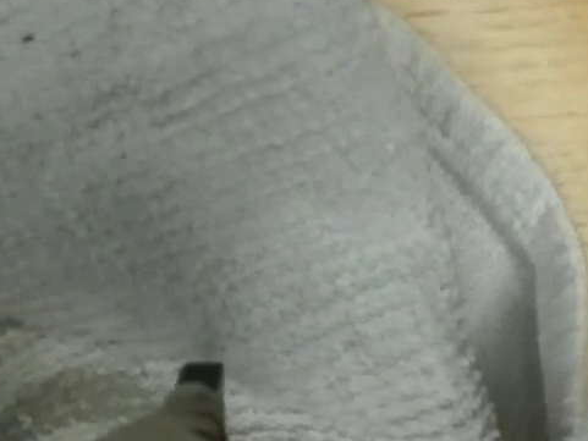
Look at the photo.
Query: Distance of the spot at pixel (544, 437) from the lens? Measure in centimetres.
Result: About 19.2 centimeters.
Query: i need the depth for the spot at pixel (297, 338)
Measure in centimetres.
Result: About 17.5 centimeters.
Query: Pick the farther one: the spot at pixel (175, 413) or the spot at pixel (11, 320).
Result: The spot at pixel (11, 320).
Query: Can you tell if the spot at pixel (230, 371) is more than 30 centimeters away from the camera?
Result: No.
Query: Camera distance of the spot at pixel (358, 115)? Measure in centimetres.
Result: About 16.5 centimeters.
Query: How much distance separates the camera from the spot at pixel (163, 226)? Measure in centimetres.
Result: About 17.2 centimeters.
